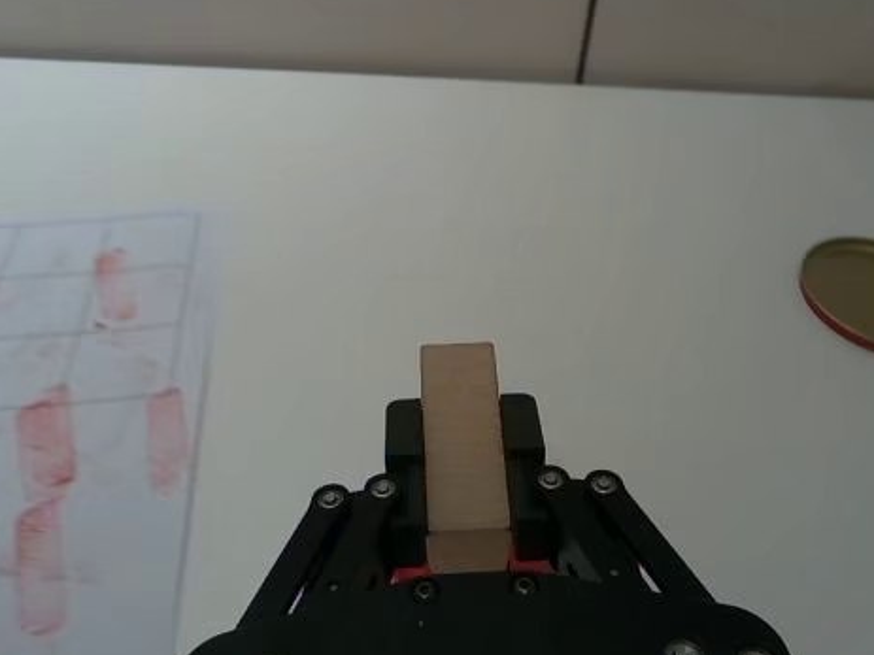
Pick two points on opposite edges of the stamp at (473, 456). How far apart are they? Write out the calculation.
True size ≈ 1.8 cm
Edges: (422, 459), (505, 455)
Apparent size = √((505 - 422)² + (459 - 455)²) = 83 px
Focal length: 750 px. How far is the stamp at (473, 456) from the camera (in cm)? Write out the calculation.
Depth = focal length · true size / apparent size = 750 · 1.8 / 83 = 16.3 cm
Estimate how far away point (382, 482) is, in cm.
15.5
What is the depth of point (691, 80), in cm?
40.6
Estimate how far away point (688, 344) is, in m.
0.287
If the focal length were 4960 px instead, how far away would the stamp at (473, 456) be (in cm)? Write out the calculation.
Depth = focal length · true size / apparent size = 4960 · 1.8 / 83 = 107.6 cm
